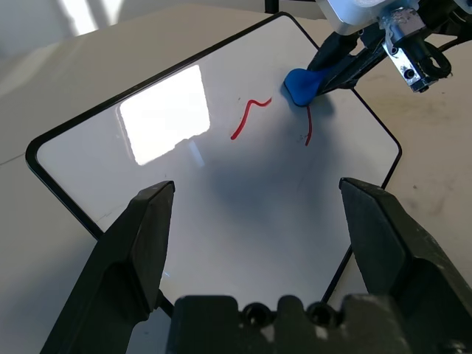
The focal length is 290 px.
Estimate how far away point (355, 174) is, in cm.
27.6
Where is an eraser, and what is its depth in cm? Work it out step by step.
Location: (303, 85)
Edges: (290, 71), (318, 88)
Size in pixels = √((318 − 290)² + (88 − 71)²) = 33 px
Real size ≈ 3.1 cm
Depth = focal length × real size ÷ size in pixels = 290 × 3.1 ÷ 33 = 27.2 cm
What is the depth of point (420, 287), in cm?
7.5
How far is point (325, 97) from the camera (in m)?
0.298
